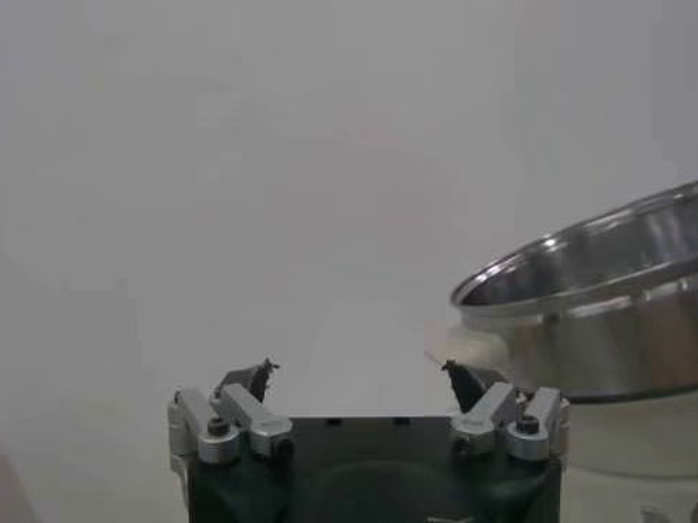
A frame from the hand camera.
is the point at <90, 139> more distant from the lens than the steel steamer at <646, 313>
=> yes
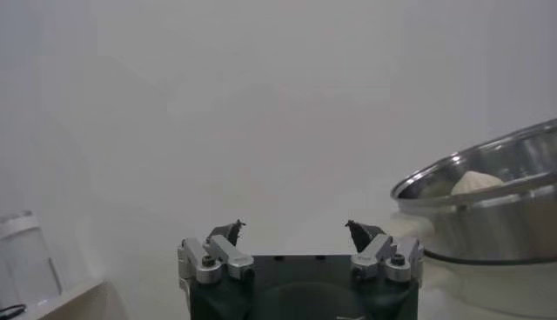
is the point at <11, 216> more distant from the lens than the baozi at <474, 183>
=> yes
